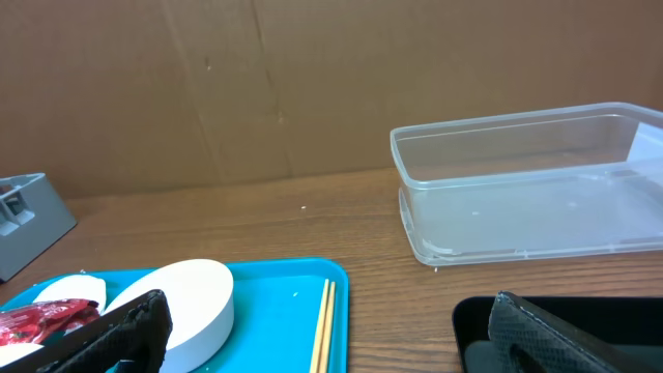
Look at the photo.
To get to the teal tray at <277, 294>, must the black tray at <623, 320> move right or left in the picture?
left
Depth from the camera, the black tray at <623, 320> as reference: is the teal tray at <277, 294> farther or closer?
farther
